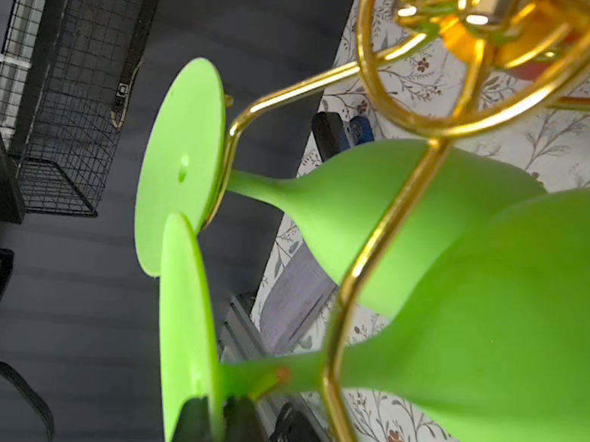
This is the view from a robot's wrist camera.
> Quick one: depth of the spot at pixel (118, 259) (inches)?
About 27 in from the camera.
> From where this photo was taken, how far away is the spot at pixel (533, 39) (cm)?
That's 9 cm.
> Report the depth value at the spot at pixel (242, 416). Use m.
Maybe 0.09 m.
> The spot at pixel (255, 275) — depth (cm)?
About 79 cm.
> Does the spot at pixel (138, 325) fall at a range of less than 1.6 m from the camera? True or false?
true
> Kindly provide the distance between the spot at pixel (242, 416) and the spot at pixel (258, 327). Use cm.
Looks like 62 cm.
